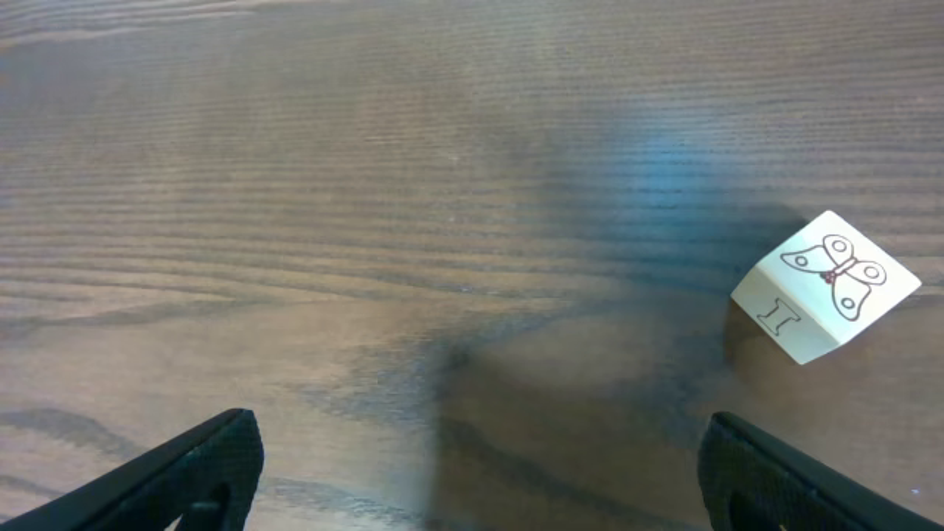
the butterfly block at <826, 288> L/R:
right
